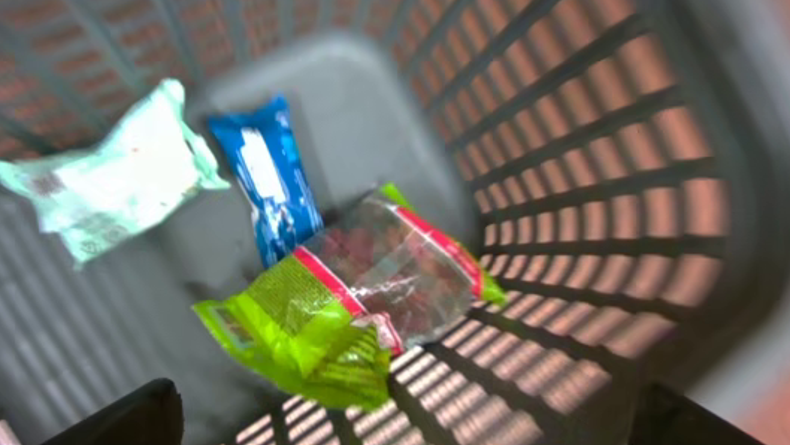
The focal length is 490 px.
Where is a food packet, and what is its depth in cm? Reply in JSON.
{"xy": [103, 190], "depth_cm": 31.1}
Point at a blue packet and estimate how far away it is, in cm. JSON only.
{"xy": [253, 135], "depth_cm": 33.9}
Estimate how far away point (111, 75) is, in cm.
29.2
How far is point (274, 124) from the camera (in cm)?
34.4
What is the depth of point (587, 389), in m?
0.19
